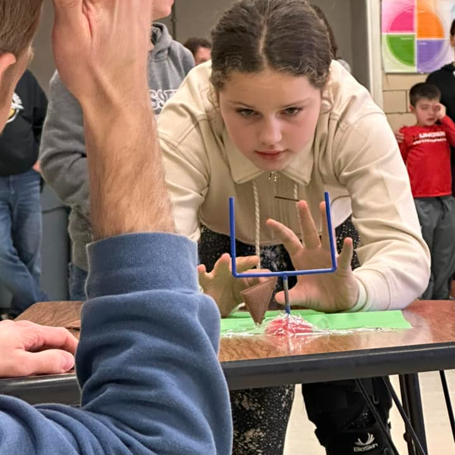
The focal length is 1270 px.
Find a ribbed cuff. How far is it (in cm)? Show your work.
Position in the image: (142, 264)
Edges: (89, 268), (196, 260)
Apparent size = √((196 - 89)² + (268 - 260)²) = 107 px
Actual size ≈ 9.1 cm
Depth = focal length · actual size / apparent size = 1270 · 9.1 / 107 = 108.0 cm
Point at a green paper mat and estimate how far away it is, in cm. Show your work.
Position in the image: (318, 321)
Edges: (221, 323), (405, 319)
Apparent size = √((405 - 221)² + (323 - 319)²) = 184 px
Actual size ≈ 25.2 cm
Depth = focal length · actual size / apparent size = 1270 · 25.2 / 184 = 173.9 cm
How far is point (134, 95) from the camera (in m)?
1.085
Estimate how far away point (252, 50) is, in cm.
201.4
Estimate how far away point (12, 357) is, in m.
1.449
